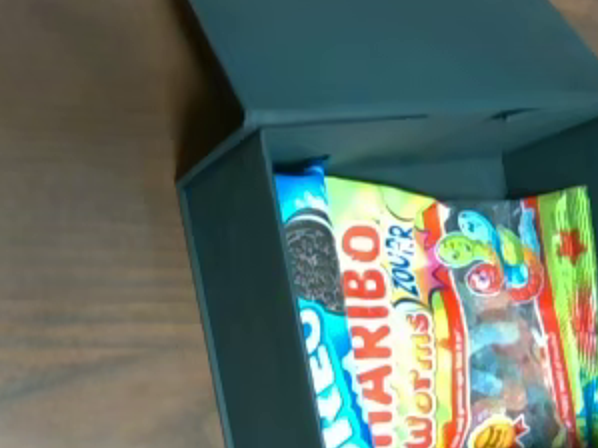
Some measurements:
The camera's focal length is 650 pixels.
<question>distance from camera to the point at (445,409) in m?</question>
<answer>0.306 m</answer>
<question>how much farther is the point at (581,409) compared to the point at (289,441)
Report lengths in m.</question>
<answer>0.106 m</answer>
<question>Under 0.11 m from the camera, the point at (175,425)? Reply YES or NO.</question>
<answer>NO</answer>
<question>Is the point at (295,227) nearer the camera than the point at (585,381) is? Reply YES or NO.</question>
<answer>YES</answer>
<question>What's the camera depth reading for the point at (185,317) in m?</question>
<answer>0.282 m</answer>
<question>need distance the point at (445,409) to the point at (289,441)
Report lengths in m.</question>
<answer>0.100 m</answer>
